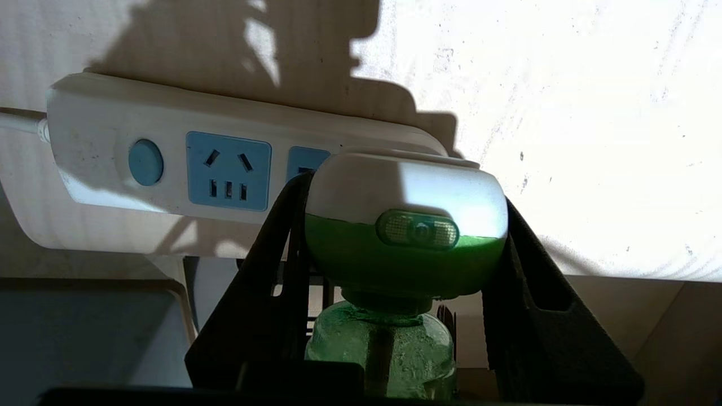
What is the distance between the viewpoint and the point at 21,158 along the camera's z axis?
0.17 metres

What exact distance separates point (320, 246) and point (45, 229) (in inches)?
7.40

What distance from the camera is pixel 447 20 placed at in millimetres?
159

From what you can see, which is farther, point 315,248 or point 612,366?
point 315,248

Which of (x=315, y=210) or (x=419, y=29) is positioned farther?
(x=419, y=29)

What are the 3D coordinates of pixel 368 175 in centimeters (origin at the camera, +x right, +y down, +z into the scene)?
(0.2, -0.7, 9.4)

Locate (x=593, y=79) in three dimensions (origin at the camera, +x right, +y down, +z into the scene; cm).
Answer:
(11.7, -6.3, 18.2)

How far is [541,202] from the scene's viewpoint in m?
0.22

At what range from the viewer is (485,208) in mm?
94

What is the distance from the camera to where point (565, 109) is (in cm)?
18.9

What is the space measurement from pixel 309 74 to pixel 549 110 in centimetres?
12.5

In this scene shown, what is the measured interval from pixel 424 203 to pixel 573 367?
1.80 inches

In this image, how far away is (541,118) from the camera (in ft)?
0.63

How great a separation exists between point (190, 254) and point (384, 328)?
157mm

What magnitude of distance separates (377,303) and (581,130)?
0.17 metres

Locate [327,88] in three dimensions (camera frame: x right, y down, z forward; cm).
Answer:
(-1.6, -5.4, 16.9)

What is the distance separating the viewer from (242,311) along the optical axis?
77 millimetres

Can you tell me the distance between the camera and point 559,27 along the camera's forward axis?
0.17m

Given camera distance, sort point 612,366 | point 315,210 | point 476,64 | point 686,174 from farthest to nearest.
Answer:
point 686,174 > point 476,64 > point 315,210 > point 612,366

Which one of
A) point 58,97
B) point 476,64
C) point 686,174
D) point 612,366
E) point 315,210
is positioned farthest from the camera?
point 686,174

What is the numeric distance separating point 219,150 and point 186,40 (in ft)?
0.16

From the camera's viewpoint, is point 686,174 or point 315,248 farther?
point 686,174

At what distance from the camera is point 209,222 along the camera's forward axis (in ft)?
0.67
